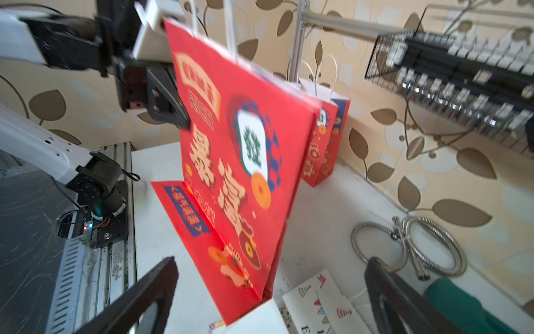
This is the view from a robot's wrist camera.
- the bag near (x=243, y=146) sideways correction (millimeters; use signs: + is right): -23
- wrist image vertical delta from the gripper axis to the bag near (x=243, y=146) (millimeters; positive means up): +34
- remaining stroke from the gripper tips to the bag near (x=243, y=146) (millimeters): 72
